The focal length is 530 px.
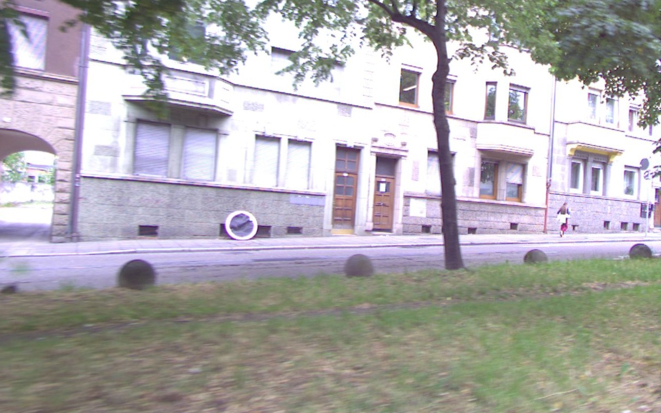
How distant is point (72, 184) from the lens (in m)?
16.3

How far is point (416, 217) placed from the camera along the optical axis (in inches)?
829

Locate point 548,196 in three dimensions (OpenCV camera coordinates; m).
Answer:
(10.28, -0.45, 24.07)

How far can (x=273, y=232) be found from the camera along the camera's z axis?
18.7 metres

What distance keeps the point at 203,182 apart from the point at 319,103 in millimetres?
4906

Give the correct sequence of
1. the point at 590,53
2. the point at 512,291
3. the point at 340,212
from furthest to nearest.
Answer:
the point at 340,212
the point at 512,291
the point at 590,53

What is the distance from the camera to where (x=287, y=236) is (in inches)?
723

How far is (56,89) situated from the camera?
52.5 feet

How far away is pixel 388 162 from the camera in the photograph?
2148cm

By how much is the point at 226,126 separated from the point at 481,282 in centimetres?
1251

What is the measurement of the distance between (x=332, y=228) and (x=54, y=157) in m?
9.06

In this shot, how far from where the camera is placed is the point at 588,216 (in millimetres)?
25249

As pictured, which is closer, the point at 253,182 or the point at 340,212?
the point at 253,182

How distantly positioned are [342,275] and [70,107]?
1165 centimetres

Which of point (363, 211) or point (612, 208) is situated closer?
point (363, 211)

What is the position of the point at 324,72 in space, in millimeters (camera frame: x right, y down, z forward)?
(-142, -3438, 14176)

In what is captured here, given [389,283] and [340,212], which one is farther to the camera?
[340,212]

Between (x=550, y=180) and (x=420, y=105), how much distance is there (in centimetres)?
786

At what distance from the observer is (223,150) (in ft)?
58.8

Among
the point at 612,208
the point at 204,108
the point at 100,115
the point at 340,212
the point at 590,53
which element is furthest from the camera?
the point at 612,208

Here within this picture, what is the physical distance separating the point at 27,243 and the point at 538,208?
19603 millimetres

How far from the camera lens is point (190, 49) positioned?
8.23 m

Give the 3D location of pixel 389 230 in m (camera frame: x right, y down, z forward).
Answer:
(2.35, 0.90, 20.84)
